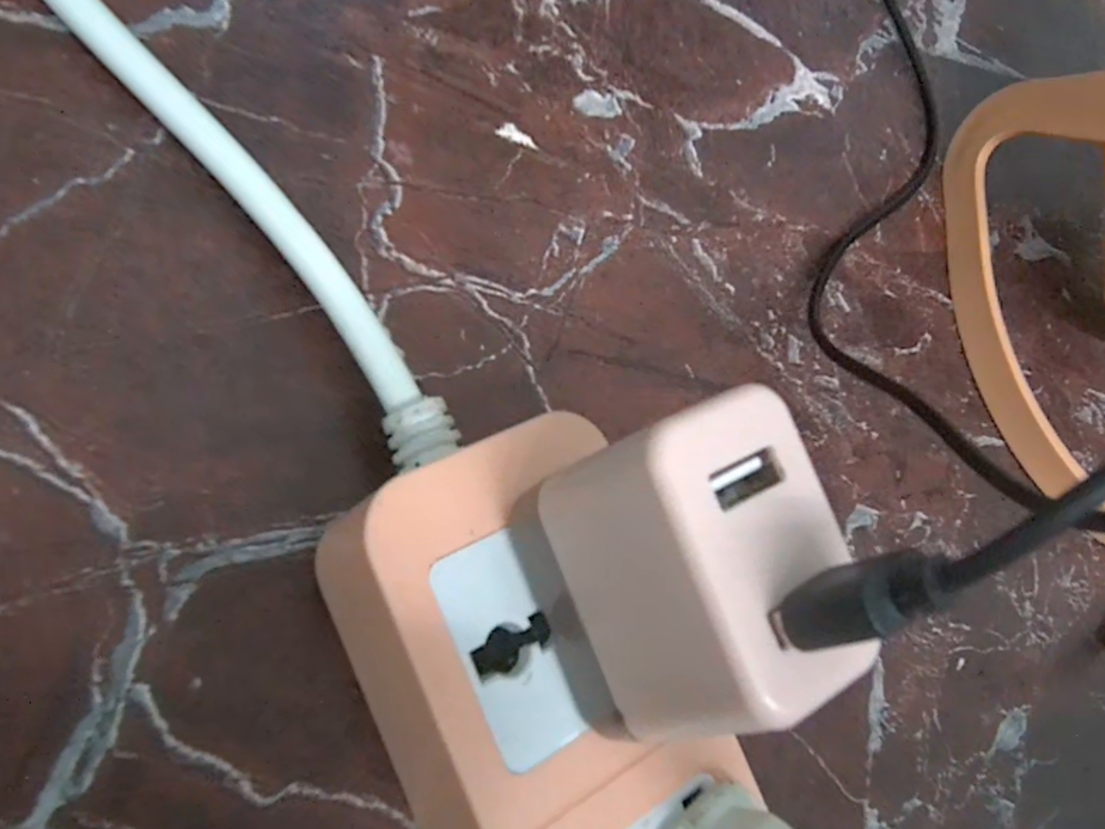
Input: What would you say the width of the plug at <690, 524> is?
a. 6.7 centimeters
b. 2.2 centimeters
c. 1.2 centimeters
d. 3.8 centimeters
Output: d.
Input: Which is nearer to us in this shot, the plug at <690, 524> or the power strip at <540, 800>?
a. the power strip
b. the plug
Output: b.
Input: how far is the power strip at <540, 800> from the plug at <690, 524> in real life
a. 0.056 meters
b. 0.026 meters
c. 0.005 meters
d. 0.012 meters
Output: a.
